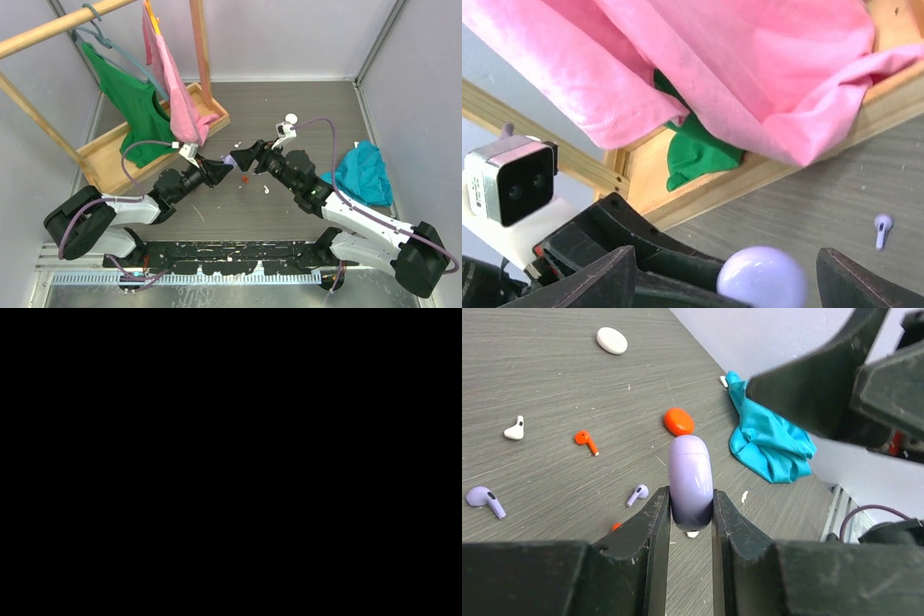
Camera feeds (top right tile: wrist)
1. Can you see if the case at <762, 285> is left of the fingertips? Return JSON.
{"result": false}
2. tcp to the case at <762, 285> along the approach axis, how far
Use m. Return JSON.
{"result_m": 0.015}
